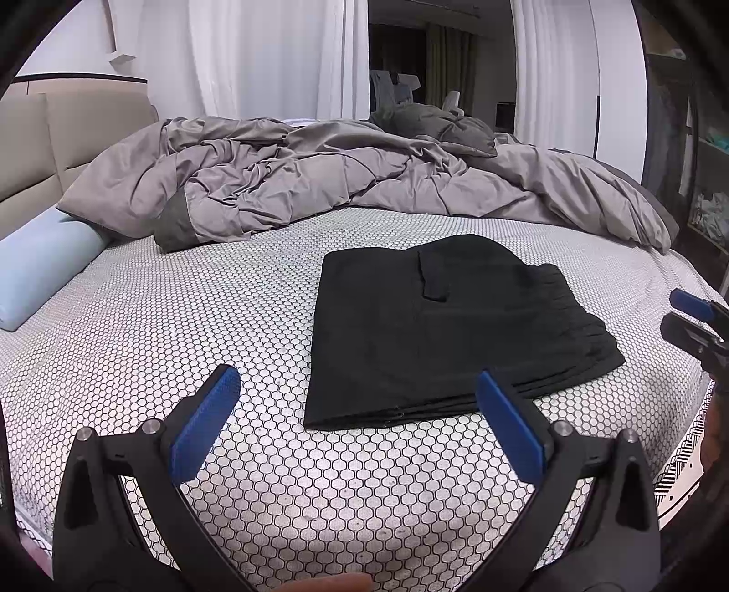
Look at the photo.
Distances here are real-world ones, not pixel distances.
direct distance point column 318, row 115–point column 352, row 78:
0.35 metres
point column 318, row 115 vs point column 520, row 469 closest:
point column 520, row 469
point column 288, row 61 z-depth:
1.33 metres
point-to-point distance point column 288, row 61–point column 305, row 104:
0.33 metres
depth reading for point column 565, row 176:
0.66 metres
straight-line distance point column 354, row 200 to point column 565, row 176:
0.68 metres
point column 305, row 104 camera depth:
1.53 metres
